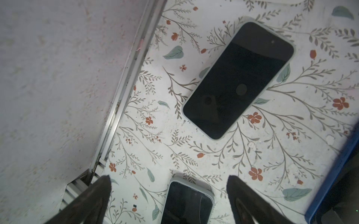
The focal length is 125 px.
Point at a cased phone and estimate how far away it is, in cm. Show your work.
Location: (188, 201)
Opposite edges: (166, 198), (210, 214)
Size in pixels = sqrt((210 - 166)^2 + (214 - 198)^2) = 47 px
Real size: about 7.1 cm
Depth = focal length * real size / size in pixels = 125 * 7.1 / 47 = 18.9 cm
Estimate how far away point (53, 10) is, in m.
0.146
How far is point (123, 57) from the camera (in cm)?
27.1
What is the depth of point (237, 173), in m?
0.187
